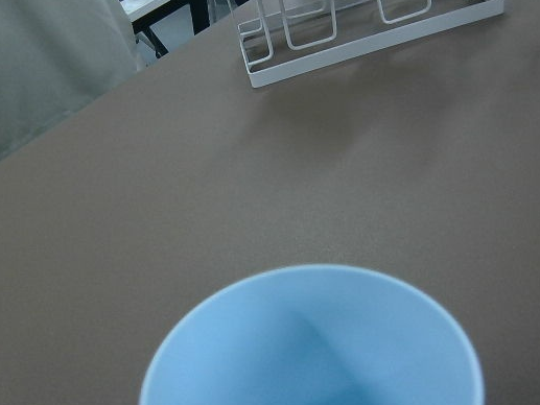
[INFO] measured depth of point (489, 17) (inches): 16.0
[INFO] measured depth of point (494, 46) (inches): 14.5
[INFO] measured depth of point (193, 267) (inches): 10.8
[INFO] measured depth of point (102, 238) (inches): 12.5
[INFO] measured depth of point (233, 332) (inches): 5.8
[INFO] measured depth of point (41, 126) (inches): 41.1
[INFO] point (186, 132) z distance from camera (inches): 15.6
